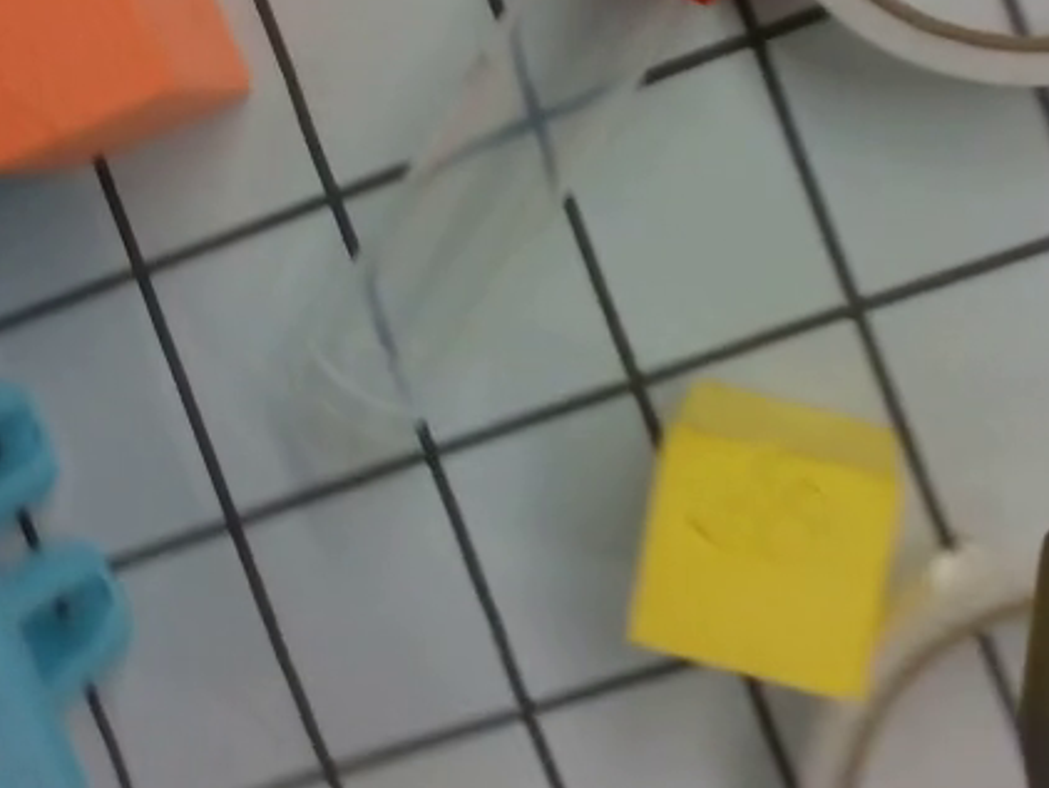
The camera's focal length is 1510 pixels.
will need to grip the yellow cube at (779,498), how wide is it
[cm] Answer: 3.6
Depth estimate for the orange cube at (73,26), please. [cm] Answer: 24.4
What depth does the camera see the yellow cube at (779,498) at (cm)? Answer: 22.5
